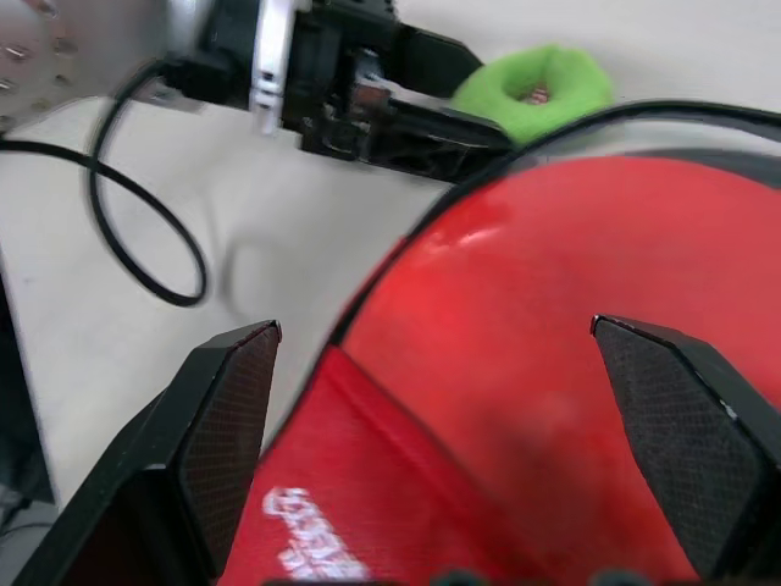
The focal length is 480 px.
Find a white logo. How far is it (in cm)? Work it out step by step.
Pixel: (315, 556)
Edge pixels: (282, 563), (330, 525)
Size in pixels = sqrt((330 - 282)**2 + (563 - 525)**2) = 61 px
Physical size ~ 1.6 cm
Depth = focal length * physical size / size in pixels = 480 * 1.6 / 61 = 12.6 cm
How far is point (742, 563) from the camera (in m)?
0.063
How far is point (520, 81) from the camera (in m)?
0.237
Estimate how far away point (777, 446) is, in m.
0.059
